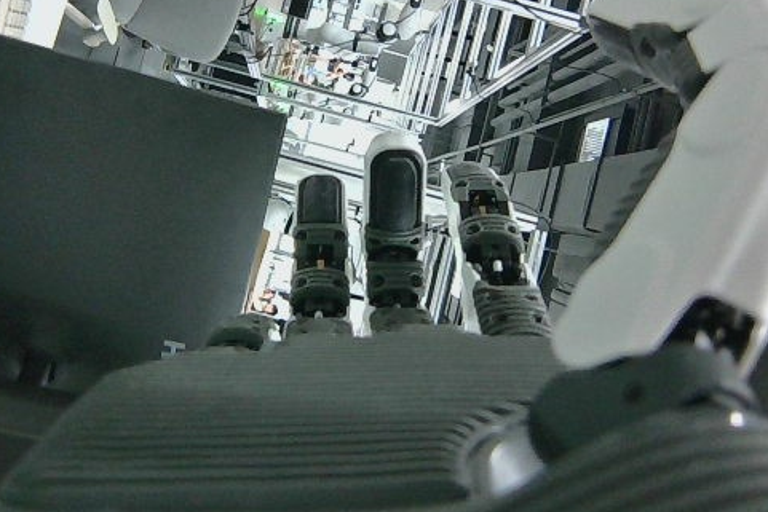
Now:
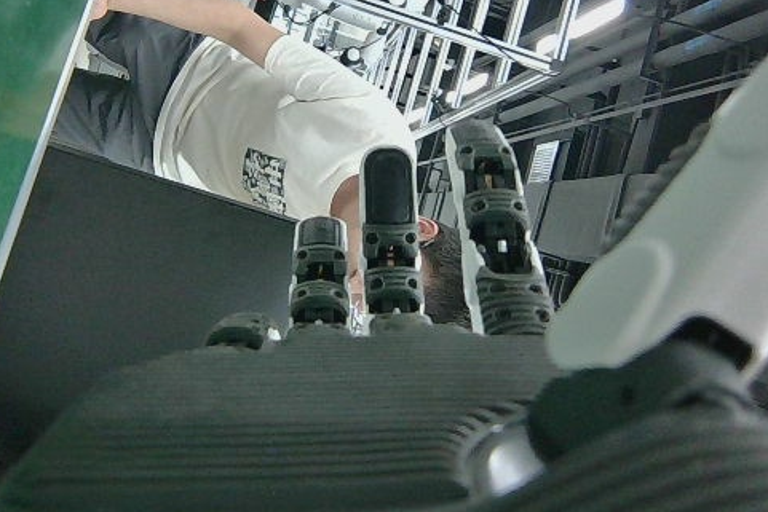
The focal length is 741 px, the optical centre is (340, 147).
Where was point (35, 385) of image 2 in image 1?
[22, 277]
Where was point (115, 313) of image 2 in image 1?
[90, 204]
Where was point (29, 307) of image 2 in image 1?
[11, 200]
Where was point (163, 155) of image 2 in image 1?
hidden
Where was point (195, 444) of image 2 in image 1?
on the gripper
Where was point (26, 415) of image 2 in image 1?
[15, 306]
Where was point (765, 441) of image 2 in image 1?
on the gripper
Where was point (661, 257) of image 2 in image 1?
on the gripper
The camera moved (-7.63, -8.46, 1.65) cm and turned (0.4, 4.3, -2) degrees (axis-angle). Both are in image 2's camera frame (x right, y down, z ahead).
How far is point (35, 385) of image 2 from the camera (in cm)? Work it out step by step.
Match in image 1: (22, 277)
Lens distortion: small
Corrected for the turn = (22, 277) rotated by (-0.4, -4.3, 2) degrees = (-51, 275)
Parallax in y = 275 - 385 = -110 px
Pixels from centre = 275 - 147 = 128 px
Depth = (focal length * move down - pixels from centre * move ahead) / parallax = (741 * (-8.46) - 128 * 1.65) / (-110) = (-6268.86 - 211.2) / (-110) = -6480.06 / (-110) = 58.9 cm
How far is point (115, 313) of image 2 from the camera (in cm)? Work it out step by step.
Match in image 1: (90, 204)
Lens distortion: small
Corrected for the turn = (90, 204) rotated by (-0.4, -4.3, 2) degrees = (24, 201)
Parallax in y = 201 - 313 = -112 px
Pixels from centre = 201 - 147 = 54 px
Depth = (focal length * move down - pixels from centre * move ahead) / parallax = (741 * (-8.46) - 54 * 1.65) / (-112) = (-6268.86 - 89.1) / (-112) = -6357.96 / (-112) = 56.8 cm
